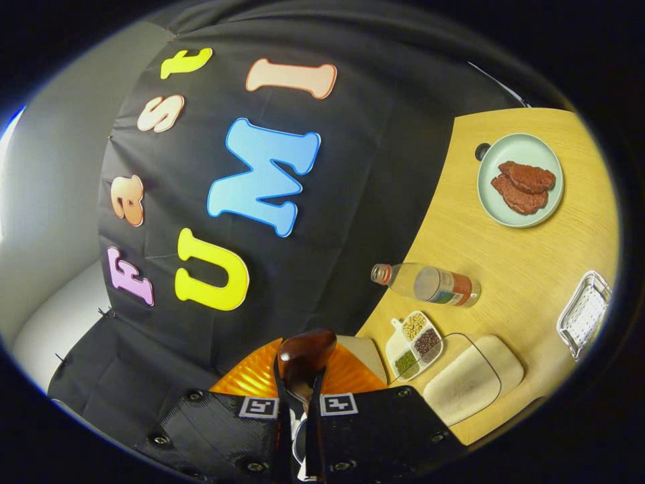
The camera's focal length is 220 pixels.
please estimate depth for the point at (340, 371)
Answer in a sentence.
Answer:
The depth at the point at (340, 371) is 0.090 m.
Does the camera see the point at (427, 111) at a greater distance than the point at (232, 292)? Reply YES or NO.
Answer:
NO.
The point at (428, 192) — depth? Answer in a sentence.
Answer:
From the viewpoint of this photo, the point at (428, 192) is 0.569 m away.
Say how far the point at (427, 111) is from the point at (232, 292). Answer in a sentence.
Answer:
The point at (232, 292) lies at a distance from the point at (427, 111) of about 0.929 m.
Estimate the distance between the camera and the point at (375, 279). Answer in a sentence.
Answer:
The camera sees the point at (375, 279) at a depth of 0.295 m.
